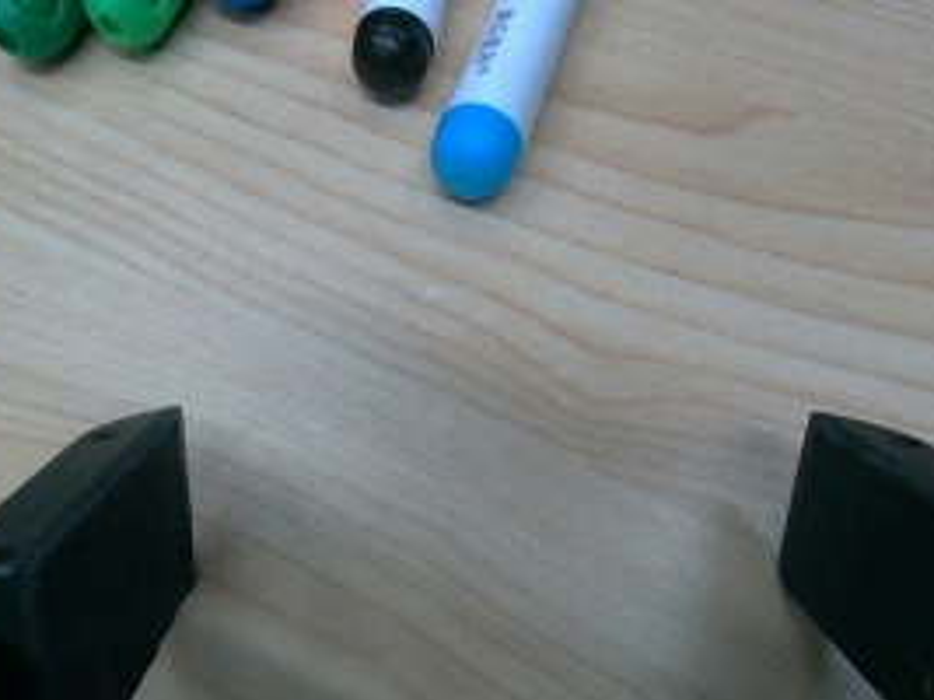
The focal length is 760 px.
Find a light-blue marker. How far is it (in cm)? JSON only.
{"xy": [491, 113], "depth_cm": 12.1}
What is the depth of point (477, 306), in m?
0.122
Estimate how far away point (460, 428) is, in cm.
11.1
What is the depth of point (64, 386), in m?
0.115
